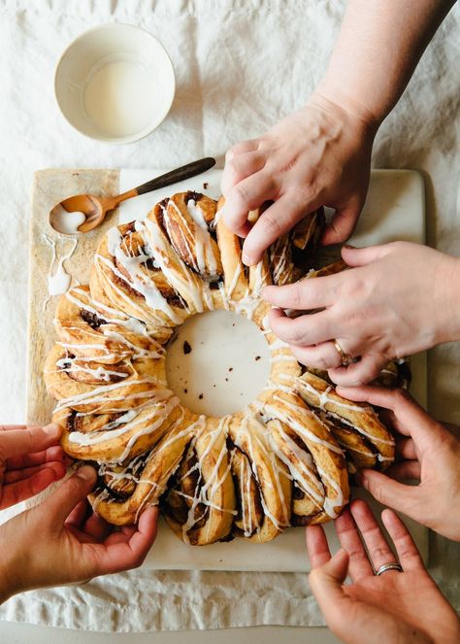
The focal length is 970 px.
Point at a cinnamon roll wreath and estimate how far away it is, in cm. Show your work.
Pixel: (152, 420)
Endpoints: (103, 239), (289, 525)
Size in the image = √((289 − 103)² + (525 − 239)²) = 341 px
Real size ≈ 29.1 cm
Distance from the camera = focal length × real size ÷ size in the image = 970 × 29.1 ÷ 341 = 82.8 cm
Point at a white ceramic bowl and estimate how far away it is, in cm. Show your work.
Pixel: (115, 84)
Endpoints: (55, 92), (173, 74)
Size in the image = √((173 − 55)² + (92 − 74)²) = 119 px
Real size ≈ 11.1 cm
Distance from the camera = focal length × real size ÷ size in the image = 970 × 11.1 ÷ 119 = 90.5 cm
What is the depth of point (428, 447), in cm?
79.8
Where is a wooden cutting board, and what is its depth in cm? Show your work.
Pixel: (59, 184)
Endpoints: (97, 172), (336, 548)
Size in the image = √((336 − 97)² + (548 − 172)²) = 446 px
Real size ≈ 40.9 cm
Distance from the camera = focal length × real size ÷ size in the image = 970 × 40.9 ÷ 446 = 89.0 cm
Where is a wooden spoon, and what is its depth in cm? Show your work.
Pixel: (99, 207)
Endpoints: (50, 224), (213, 160)
Size in the image = √((213 − 50)² + (224 − 160)²) = 175 px
Real size ≈ 16.1 cm
Distance from the camera = focal length × real size ÷ size in the image = 970 × 16.1 ÷ 175 = 89.2 cm
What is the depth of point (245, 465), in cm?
81.6
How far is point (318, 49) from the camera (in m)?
0.940
